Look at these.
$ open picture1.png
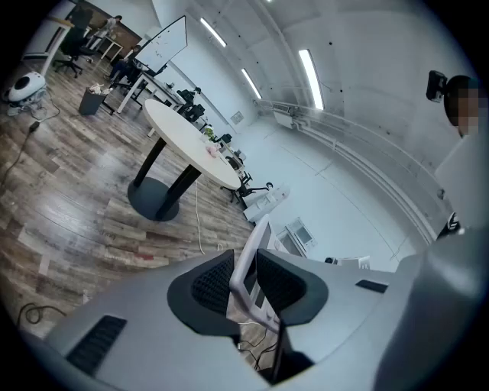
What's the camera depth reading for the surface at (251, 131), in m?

5.29 metres.

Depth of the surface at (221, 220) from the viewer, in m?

1.95 metres.

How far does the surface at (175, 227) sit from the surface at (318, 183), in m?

3.13 metres.

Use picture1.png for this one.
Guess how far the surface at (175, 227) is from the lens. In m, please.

1.05 metres.

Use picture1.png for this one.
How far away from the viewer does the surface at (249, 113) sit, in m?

5.26 metres.

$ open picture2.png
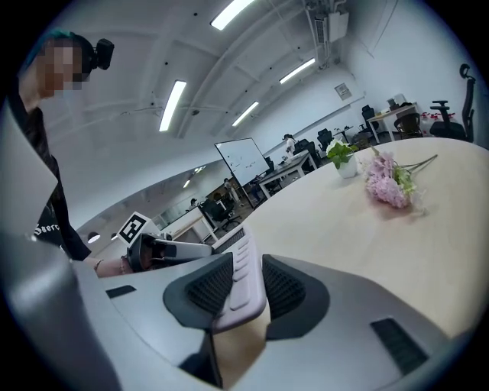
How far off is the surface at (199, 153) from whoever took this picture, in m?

4.09 metres.

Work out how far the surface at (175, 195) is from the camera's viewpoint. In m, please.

4.96 metres.

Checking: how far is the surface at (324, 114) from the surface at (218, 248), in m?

5.49 metres.

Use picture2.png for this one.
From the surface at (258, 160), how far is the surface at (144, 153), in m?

3.43 metres.

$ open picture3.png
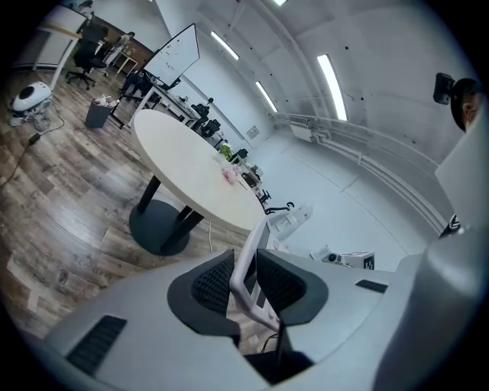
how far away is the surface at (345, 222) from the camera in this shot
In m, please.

1.97 metres.

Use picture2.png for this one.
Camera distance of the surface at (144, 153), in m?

2.73 metres.

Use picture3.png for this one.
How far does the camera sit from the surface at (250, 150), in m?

5.94 metres.

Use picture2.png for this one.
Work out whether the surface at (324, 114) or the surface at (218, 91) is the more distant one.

The surface at (324, 114).

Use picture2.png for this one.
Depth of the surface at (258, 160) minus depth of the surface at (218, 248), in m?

2.49 metres.

